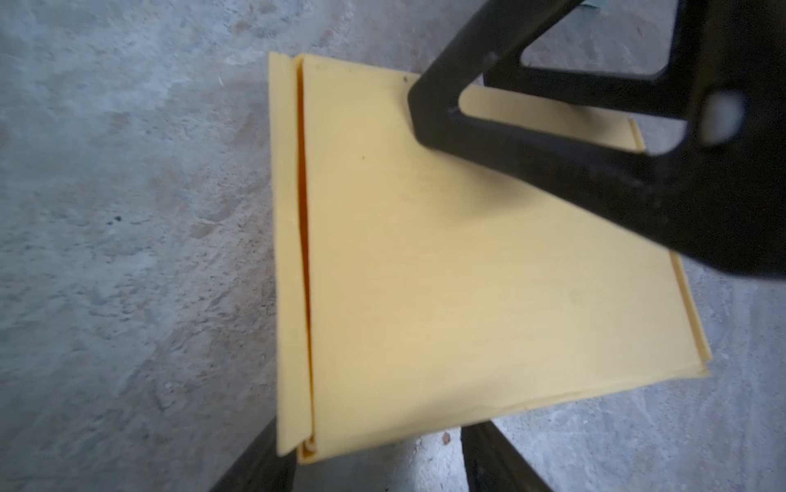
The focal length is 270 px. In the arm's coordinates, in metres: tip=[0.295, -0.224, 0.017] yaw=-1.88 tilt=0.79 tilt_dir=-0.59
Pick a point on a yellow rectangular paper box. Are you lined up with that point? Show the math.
Yellow rectangular paper box: pixel (470, 303)
Where the gripper would land if it went straight down: (367, 411)
Offset right in the image ≈ 0.023 m
Offset up in the image ≈ 0.035 m
Image right, in the arm's axes = (cos(yaw), sin(yaw)) = (cos(-1.88), sin(-1.88)) = (-0.304, -0.953)
Image up, in the arm's axes = (-sin(yaw), cos(yaw)) = (0.953, -0.304)
Move = offset right · image right + offset up · image up = 0.023 · (-0.304, -0.953) + 0.035 · (0.953, -0.304) = (0.026, -0.033) m
New position = tip + move = (0.295, -0.224) + (0.026, -0.033) = (0.321, -0.257) m
Length of the move = √(0.026² + (-0.033)²) = 0.042 m
Lined up (within 0.02 m)? 0.042 ≥ 0.02, so no
